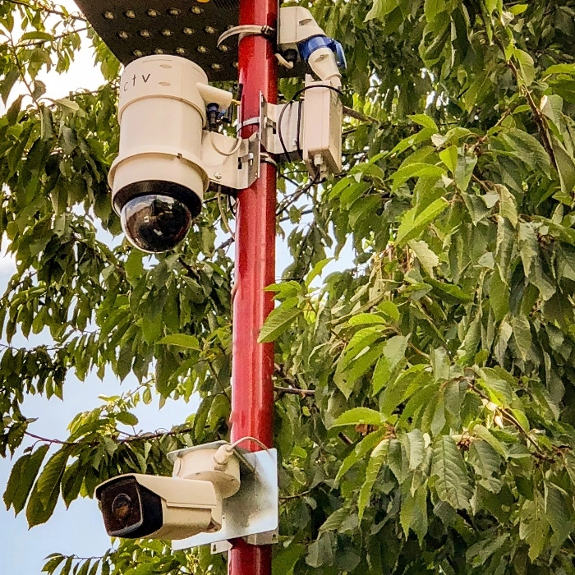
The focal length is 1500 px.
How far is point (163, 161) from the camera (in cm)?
276.3
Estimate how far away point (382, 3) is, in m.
3.335
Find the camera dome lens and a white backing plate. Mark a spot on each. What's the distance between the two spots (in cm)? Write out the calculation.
Camera dome lens: pixel (155, 222), depth: about 275.6 cm
White backing plate: pixel (246, 504), depth: about 258.2 cm
Gap across the image: about 51.7 cm
Depth gap = 275.6 - 258.2 = 17.4 cm
Straight-line distance = sqrt(gap across the image^2 + depth gap^2) = sqrt(51.7^2 + 17.4^2) = 54.5 cm
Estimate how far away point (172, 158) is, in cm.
276.3
